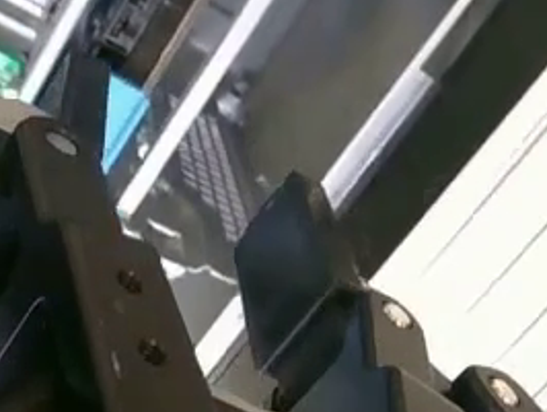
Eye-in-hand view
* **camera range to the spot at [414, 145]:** 21 centimetres.
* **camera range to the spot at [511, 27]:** 20 centimetres.
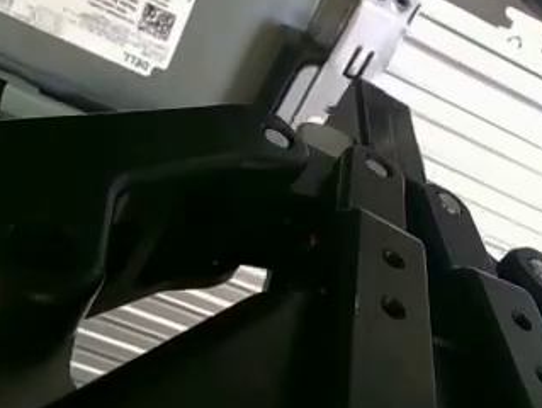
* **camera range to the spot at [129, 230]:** 9 centimetres.
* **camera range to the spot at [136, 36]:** 22 centimetres.
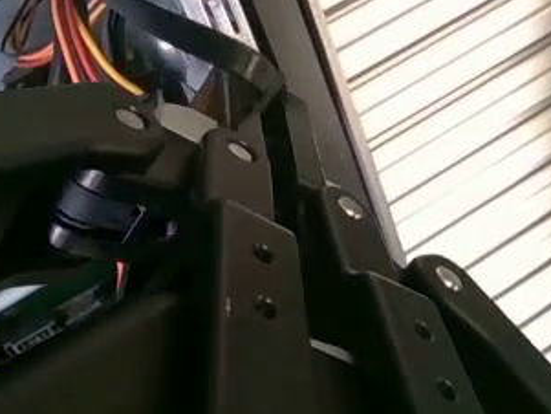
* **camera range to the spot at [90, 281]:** 19 centimetres.
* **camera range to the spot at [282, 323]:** 8 centimetres.
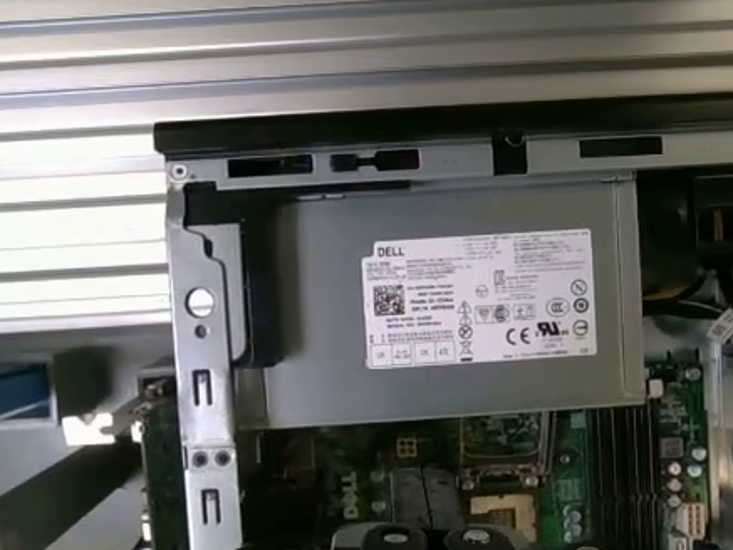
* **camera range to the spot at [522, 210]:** 22 centimetres.
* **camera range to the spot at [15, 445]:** 37 centimetres.
